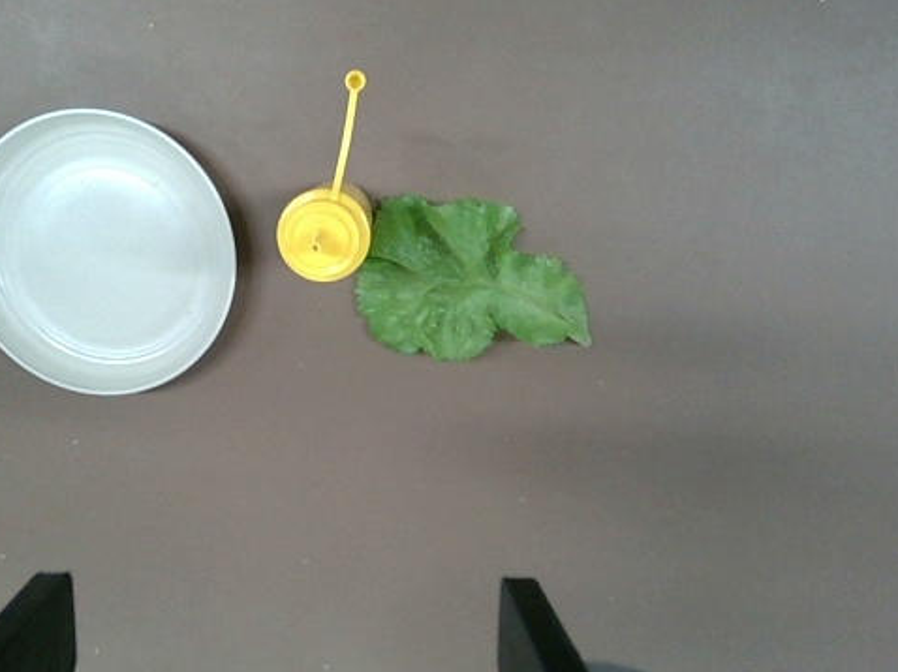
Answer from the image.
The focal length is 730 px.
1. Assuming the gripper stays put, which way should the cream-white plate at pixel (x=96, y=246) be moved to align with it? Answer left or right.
Right.
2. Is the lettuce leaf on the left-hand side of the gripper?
No.
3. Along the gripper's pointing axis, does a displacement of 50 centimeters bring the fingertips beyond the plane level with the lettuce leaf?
Yes.
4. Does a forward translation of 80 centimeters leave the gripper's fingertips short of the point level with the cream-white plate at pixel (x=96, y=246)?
No.
